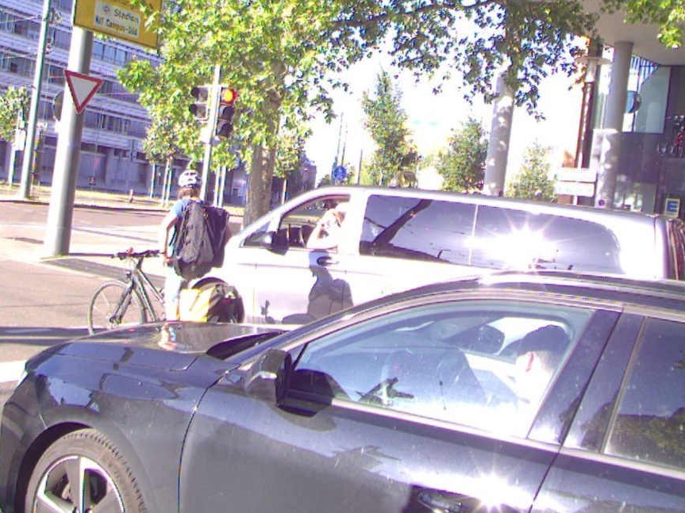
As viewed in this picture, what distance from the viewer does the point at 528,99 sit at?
20020mm

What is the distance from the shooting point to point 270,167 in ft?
58.0

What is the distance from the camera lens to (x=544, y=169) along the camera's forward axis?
177 feet

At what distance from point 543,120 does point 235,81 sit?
32.1 ft

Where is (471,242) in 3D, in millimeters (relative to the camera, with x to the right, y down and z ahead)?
(1113, -124, 6828)

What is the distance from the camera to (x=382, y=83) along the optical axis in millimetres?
37956

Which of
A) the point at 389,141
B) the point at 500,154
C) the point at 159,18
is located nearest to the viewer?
the point at 159,18

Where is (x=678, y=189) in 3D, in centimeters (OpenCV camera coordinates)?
(1489, -289, 3533)

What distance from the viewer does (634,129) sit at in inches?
1577

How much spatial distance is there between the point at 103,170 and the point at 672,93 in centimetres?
5702

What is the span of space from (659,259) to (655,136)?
116 ft

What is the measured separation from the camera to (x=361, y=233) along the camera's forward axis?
7.45m

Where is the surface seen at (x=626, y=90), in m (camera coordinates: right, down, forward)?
(12.68, -7.19, 35.20)

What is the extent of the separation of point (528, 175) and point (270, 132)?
3913cm

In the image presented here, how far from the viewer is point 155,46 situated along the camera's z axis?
611 inches

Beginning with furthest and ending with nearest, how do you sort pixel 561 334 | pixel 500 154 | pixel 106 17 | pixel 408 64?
pixel 500 154, pixel 408 64, pixel 106 17, pixel 561 334

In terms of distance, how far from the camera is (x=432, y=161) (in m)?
46.8

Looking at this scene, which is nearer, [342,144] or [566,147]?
[566,147]

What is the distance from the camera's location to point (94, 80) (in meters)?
14.6

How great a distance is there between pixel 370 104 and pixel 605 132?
10946 millimetres

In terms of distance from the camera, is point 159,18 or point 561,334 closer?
point 561,334

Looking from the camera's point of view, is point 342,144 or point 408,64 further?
point 342,144

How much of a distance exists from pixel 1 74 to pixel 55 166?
421 inches
